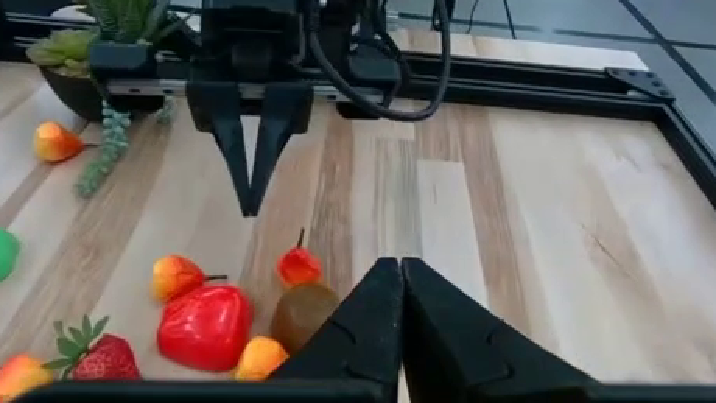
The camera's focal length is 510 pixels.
What's the distance from my viewpoint to the spot at pixel (713,125) (centimetres)?
245.3
how far is the spot at pixel (156,313) from the spot at pixel (290,95) in real life
I need it in centimetres.
16.6
Is the separation between the spot at pixel (181,72) and the camera under 10 cm?
Nope
For the spot at pixel (290,95) and the spot at pixel (643,5), which is farther from the camera?
spot at pixel (643,5)
Looking at this photo, what's the depth of the spot at pixel (156,313) (centimetres)?
32.8
Estimate the distance from the camera to the spot at pixel (708,92). I need it in centimetres.
270.5
The spot at pixel (708,204) — depth (centimetres)?
46.5
